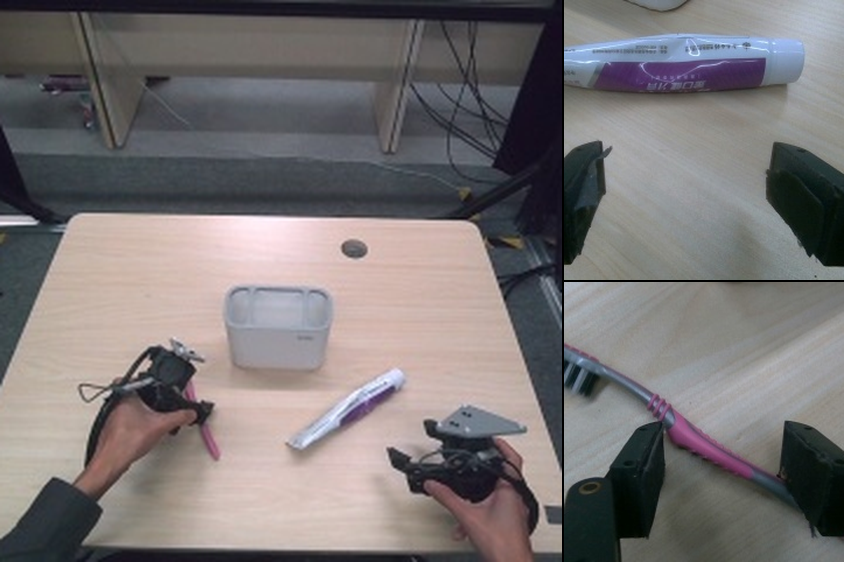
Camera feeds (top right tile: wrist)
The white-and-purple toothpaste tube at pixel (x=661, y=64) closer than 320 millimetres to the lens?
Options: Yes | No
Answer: Yes
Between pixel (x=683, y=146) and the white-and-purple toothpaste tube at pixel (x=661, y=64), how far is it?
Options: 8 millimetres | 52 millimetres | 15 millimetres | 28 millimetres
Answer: 52 millimetres
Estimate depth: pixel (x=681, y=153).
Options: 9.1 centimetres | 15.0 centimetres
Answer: 15.0 centimetres
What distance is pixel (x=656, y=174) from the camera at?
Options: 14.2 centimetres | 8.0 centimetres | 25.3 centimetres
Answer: 14.2 centimetres
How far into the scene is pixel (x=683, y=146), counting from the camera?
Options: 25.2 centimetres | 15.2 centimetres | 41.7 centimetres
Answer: 15.2 centimetres
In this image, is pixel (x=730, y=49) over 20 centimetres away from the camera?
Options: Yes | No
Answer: No
